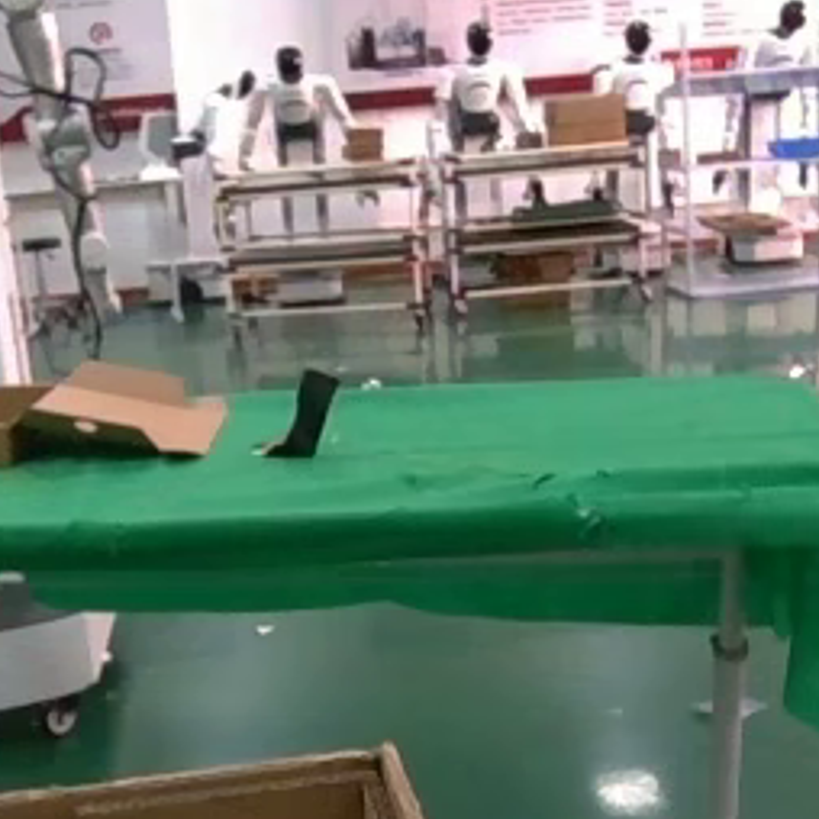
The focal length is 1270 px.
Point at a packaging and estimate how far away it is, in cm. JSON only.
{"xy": [582, 120], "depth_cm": 643.6}
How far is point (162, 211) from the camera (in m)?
6.342
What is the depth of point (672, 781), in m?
2.044
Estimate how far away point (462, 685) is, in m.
2.438
